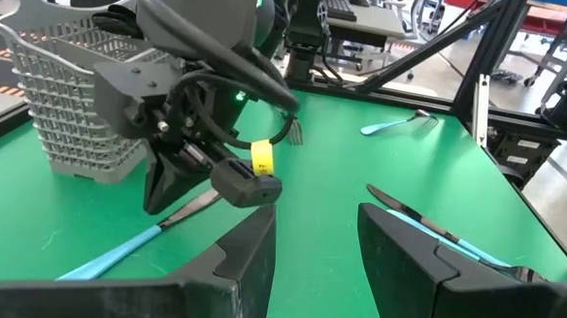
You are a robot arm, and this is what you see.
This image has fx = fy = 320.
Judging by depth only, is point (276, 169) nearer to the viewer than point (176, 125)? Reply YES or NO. NO
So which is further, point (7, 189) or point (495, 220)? point (495, 220)
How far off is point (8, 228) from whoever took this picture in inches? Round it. 12 in
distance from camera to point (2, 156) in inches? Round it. 15 in
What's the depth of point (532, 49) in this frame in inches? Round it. 144 in
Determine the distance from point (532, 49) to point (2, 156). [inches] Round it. 191 in
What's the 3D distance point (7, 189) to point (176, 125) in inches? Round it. 10 in
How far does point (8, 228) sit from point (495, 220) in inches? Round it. 22 in
